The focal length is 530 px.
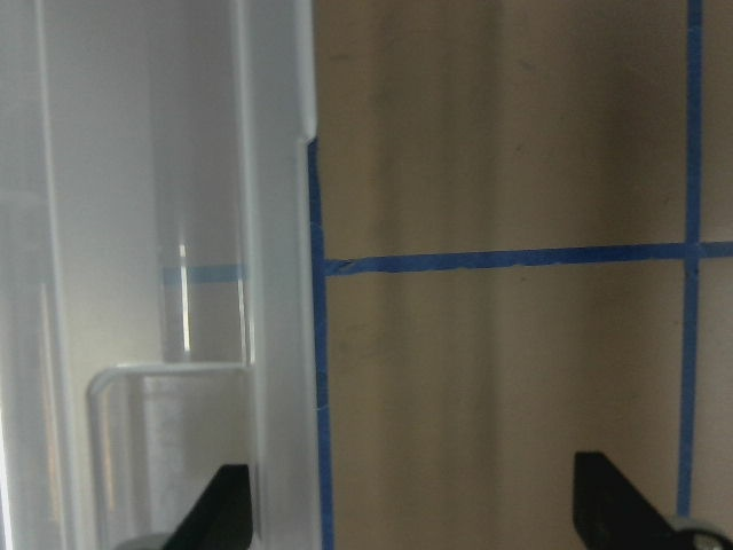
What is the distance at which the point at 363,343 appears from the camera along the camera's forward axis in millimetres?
322

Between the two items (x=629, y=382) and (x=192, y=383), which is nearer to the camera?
(x=192, y=383)

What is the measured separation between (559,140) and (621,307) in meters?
0.11

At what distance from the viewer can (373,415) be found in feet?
1.07

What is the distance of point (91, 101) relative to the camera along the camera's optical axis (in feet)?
0.93

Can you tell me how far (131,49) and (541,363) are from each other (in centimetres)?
29.8

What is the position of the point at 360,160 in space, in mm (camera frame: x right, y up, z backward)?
(-5, 67, -311)

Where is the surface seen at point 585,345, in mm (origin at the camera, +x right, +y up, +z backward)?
(137, -45, -337)

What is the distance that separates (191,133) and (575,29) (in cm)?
23.2

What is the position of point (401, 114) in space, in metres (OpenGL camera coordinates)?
(0.019, 0.094, -0.311)

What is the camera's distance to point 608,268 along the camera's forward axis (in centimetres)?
33.4

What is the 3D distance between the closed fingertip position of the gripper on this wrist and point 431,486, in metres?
0.19

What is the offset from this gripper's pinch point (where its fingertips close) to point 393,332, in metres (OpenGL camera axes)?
(0.003, 0.023, -0.163)

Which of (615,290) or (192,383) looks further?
(615,290)

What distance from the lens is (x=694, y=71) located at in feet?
1.07

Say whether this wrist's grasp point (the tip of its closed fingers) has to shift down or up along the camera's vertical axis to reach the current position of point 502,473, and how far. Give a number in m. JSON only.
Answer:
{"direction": "down", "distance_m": 0.069}

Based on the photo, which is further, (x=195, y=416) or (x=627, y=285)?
(x=627, y=285)

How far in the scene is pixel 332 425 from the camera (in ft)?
1.07

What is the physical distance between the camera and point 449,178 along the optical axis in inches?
12.51

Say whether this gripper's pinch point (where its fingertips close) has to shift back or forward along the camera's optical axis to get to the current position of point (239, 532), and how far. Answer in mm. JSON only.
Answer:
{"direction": "back", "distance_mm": 25}

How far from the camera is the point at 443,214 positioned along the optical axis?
1.048 feet

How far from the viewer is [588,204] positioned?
32.8 centimetres

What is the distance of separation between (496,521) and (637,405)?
0.12 meters

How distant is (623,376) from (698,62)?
201mm

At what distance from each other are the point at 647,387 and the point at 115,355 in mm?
328
